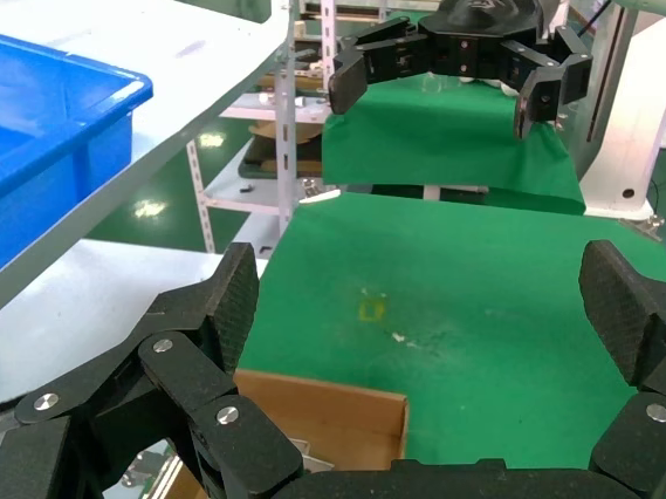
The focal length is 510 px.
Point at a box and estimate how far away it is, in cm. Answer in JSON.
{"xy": [349, 419], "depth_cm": 51.5}
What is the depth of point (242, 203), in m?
1.767
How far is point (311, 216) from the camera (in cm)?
84.8
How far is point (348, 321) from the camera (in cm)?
65.0
